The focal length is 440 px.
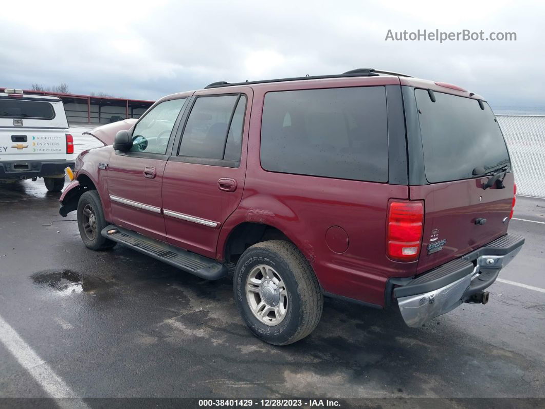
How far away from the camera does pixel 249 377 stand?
301 centimetres

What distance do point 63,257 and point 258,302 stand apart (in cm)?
310

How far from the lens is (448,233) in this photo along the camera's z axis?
3.01 meters

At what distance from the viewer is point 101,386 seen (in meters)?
2.87

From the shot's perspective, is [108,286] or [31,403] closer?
[31,403]

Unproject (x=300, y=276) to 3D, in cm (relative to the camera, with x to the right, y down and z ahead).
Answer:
(20, 52, 318)

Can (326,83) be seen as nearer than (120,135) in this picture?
Yes

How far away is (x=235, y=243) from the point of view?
3848mm

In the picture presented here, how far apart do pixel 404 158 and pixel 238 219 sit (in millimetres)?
1426

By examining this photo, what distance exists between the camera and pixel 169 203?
13.9 ft

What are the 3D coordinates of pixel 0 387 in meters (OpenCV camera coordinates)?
(-1.73, 1.17, 2.83)

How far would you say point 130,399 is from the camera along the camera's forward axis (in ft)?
9.02

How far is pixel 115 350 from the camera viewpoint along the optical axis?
332cm

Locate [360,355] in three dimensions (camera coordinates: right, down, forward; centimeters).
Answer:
(67, 115, 337)

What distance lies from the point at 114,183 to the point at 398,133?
3.43 meters

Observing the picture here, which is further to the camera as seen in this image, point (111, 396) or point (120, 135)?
point (120, 135)

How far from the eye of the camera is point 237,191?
357 centimetres

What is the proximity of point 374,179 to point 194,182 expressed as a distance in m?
1.75

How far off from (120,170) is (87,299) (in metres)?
1.47

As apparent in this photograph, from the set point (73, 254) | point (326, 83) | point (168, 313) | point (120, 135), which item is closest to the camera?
point (326, 83)

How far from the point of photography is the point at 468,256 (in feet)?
10.8

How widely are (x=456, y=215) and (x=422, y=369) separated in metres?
1.14

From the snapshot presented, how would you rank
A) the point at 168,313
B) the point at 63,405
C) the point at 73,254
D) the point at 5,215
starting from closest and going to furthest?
the point at 63,405 → the point at 168,313 → the point at 73,254 → the point at 5,215
